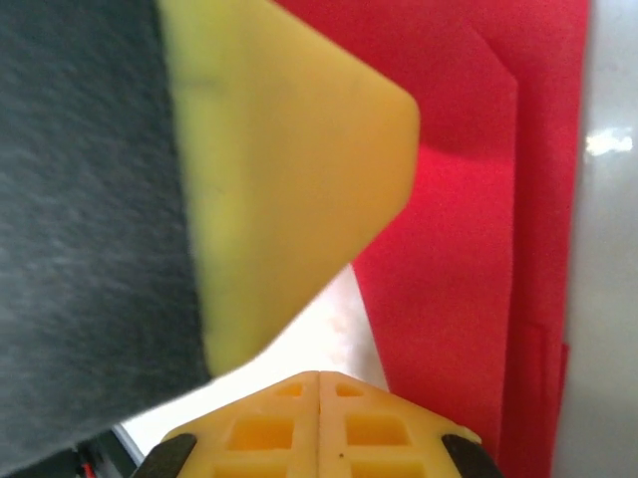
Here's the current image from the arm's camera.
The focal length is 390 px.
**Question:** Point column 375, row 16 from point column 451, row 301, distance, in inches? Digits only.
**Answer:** 2

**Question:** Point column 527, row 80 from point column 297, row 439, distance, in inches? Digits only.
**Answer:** 3

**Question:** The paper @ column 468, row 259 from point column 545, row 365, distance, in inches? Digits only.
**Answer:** 1

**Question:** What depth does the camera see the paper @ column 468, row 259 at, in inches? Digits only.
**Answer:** 3

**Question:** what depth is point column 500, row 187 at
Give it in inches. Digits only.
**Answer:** 3

